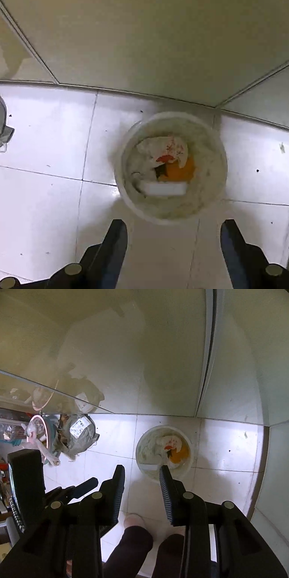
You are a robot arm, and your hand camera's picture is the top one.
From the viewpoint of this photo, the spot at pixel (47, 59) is 360 mm away.
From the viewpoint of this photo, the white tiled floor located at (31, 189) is 510 mm away.
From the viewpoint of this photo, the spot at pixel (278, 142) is 561 mm away.
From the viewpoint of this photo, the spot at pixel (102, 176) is 525 mm away.
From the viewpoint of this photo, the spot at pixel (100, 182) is 524 mm away.
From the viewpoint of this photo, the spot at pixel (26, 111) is 528 mm away.
